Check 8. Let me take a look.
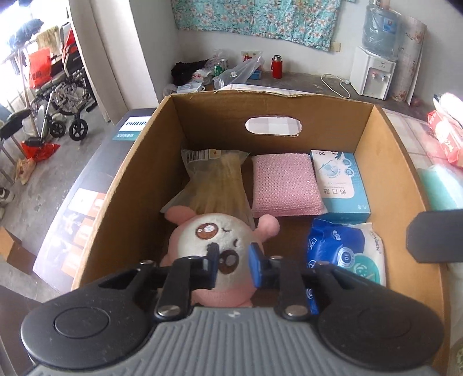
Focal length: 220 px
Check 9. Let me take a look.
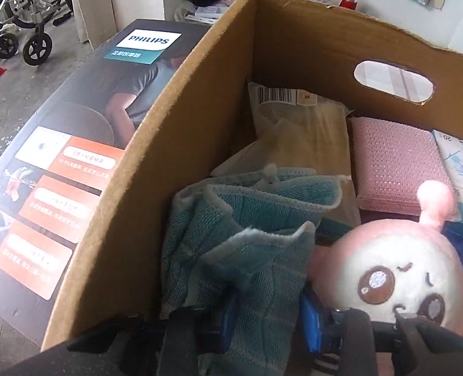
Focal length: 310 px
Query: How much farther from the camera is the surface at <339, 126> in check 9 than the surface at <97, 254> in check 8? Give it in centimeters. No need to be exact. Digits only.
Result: 9
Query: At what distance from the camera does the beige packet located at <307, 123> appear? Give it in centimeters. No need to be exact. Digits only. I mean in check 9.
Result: 23
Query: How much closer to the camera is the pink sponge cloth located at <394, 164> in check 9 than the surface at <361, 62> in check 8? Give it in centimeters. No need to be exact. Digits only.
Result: 94
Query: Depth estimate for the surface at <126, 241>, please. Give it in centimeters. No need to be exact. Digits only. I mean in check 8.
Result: 19
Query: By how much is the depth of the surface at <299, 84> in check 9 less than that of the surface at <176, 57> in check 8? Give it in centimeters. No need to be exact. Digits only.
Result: 112
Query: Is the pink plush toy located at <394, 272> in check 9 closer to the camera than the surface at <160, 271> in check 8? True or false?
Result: False.
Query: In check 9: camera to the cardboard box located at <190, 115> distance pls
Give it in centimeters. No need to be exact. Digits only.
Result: 16
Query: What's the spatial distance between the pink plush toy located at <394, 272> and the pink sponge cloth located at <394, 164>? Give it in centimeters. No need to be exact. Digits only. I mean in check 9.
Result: 12
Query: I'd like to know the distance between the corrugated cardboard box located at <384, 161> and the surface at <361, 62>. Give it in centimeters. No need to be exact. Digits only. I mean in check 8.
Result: 155
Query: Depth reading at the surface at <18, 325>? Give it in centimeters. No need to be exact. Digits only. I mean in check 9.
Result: 22
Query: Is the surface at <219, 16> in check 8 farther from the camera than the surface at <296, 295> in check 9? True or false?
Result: True.
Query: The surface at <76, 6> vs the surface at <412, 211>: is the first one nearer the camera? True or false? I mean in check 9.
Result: False.
